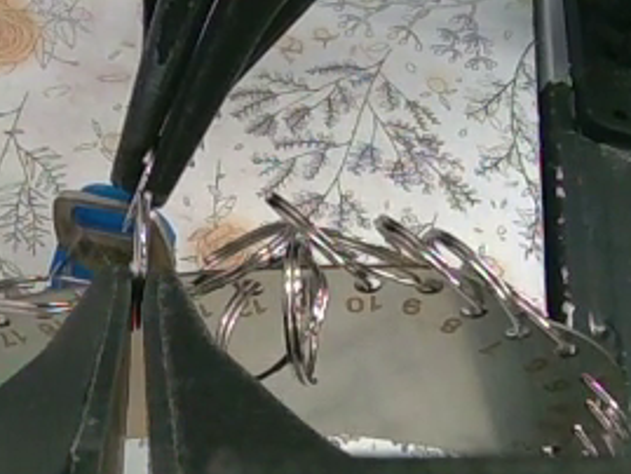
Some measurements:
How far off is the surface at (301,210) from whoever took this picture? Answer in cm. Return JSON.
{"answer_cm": 34.3}
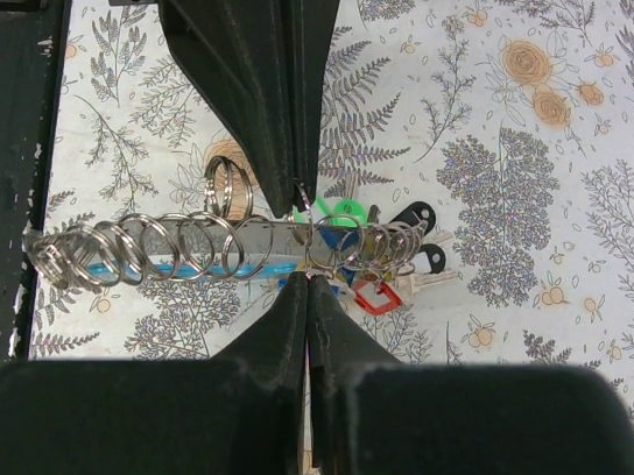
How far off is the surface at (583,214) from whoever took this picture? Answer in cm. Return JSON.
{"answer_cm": 32.0}
